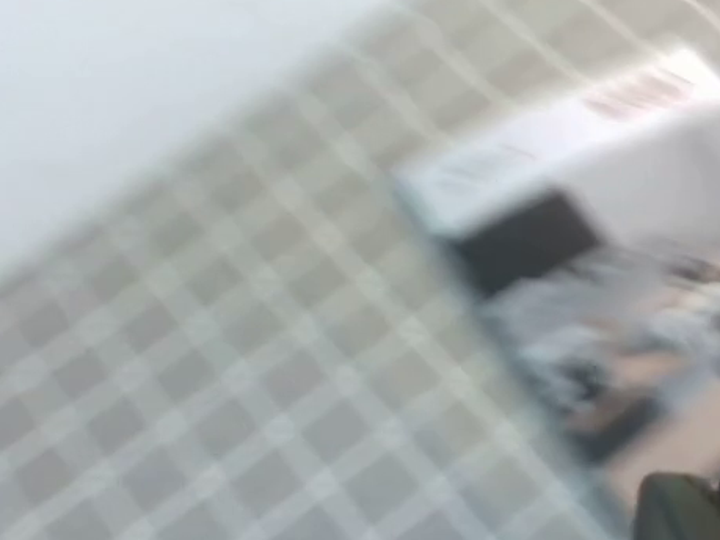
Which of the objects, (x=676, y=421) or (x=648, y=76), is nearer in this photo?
(x=676, y=421)

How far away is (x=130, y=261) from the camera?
2.038ft

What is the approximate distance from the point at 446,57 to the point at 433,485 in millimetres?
316

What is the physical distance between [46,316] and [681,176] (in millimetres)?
420

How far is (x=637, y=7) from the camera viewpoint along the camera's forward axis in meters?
0.707

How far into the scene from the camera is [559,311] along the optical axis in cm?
57.9

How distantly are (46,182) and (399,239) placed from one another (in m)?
0.223

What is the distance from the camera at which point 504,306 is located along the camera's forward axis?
1.918ft

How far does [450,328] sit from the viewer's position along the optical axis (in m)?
0.575

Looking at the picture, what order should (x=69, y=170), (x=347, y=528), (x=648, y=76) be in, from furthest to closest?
(x=648, y=76) → (x=69, y=170) → (x=347, y=528)

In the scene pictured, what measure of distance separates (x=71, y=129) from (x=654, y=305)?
1.200ft

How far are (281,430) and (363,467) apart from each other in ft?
0.173

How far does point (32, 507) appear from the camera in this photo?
540mm

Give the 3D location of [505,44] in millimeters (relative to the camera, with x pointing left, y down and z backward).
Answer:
(-104, -160, -685)

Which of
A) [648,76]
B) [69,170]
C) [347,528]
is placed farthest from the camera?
[648,76]

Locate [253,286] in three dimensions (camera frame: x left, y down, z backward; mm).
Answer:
(68, 10, -601)

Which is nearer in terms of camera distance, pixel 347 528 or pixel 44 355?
pixel 347 528

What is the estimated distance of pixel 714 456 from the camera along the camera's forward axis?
521 millimetres

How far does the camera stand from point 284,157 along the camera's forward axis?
0.652m

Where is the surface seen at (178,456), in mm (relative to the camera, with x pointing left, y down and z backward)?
(106, 108, -545)

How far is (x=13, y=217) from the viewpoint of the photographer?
1.932ft

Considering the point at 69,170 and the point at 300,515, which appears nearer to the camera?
the point at 300,515

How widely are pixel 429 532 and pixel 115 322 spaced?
239 mm
